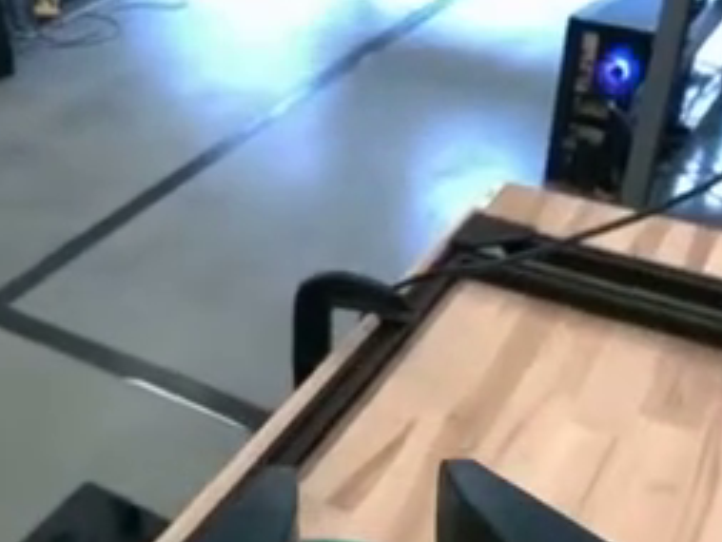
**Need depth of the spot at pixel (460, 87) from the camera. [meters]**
3.372 m.

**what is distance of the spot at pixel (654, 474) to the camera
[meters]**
0.632 m.

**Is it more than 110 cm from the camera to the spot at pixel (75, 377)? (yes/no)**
Yes.

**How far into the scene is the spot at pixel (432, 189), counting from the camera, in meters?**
2.733 m.

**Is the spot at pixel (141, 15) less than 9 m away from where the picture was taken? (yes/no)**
Yes.

